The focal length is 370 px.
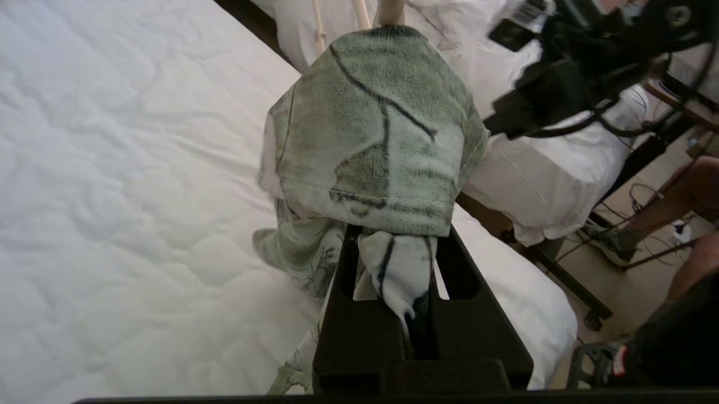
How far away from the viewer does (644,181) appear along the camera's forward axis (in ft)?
7.837

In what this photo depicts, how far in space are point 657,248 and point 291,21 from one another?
2.045 m

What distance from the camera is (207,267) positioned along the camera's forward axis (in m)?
0.437

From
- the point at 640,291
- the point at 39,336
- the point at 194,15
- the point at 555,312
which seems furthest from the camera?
the point at 640,291

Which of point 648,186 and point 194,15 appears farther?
point 648,186

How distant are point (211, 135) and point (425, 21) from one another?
2.676 ft

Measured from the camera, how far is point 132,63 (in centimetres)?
63.0

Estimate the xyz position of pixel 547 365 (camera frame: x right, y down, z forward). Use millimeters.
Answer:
(271, 230, 524)

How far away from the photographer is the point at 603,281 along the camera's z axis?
1.604 meters

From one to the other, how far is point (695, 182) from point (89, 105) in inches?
74.06

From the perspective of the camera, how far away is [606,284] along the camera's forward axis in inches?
62.76

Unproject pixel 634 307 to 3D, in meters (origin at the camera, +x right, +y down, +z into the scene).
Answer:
(1.176, 0.432, 1.545)

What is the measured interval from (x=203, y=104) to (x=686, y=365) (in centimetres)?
75.0

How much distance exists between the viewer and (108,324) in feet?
1.198

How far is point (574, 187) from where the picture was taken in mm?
1001

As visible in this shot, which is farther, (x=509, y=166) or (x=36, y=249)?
(x=509, y=166)

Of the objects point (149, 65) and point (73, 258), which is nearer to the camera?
point (73, 258)

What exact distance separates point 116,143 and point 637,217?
6.264 feet

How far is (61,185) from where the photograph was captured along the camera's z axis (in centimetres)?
45.1

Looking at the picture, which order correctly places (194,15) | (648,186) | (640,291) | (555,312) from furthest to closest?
(648,186) > (640,291) > (194,15) > (555,312)

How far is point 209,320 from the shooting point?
1.317 feet

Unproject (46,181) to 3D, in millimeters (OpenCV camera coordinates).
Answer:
(-395, -33, 448)

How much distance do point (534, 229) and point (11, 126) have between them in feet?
4.110
